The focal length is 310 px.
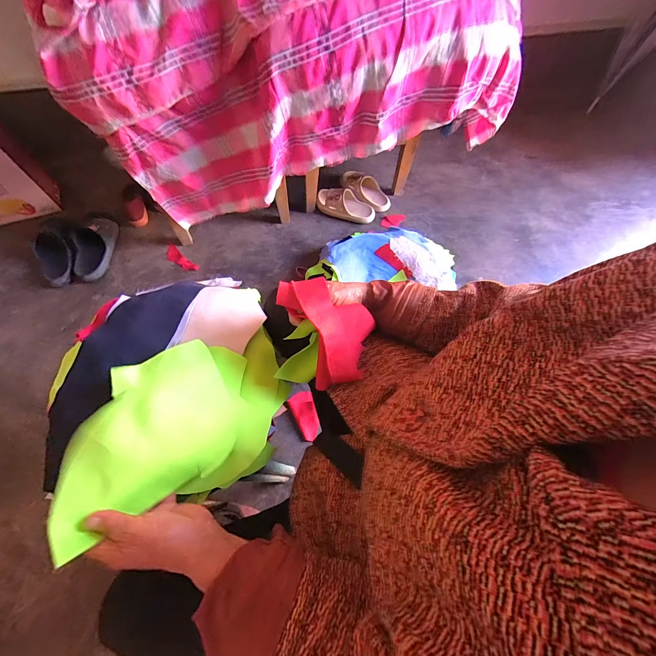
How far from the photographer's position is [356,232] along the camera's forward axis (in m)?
1.073

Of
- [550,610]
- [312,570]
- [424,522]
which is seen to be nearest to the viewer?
[550,610]

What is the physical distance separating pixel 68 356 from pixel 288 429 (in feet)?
1.690

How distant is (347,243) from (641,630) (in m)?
0.944

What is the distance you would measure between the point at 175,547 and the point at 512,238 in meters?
1.274

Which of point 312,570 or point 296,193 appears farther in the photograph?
point 296,193

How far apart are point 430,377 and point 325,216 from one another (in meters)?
0.943

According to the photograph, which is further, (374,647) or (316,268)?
(316,268)

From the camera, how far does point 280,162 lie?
81.1cm

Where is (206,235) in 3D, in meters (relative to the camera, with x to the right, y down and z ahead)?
(-0.412, -0.312, 1.035)

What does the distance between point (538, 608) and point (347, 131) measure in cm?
86.0

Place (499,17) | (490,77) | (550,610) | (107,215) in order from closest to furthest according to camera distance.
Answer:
(550,610) < (499,17) < (490,77) < (107,215)

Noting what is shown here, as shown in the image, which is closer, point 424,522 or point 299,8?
point 424,522

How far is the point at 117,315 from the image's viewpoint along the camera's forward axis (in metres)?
0.471

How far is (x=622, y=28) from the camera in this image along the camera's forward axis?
1.320 metres

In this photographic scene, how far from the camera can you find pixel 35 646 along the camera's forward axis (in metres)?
0.638

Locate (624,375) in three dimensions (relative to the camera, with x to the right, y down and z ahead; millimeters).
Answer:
(150, 24, 155)

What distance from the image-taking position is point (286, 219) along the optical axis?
109.6 cm

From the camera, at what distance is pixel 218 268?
39.53 inches

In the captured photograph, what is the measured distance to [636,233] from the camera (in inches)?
46.59

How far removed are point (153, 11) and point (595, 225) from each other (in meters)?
1.465

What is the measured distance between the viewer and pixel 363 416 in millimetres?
407

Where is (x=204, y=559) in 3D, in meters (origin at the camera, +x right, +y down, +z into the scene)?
(-0.115, 0.216, 0.285)
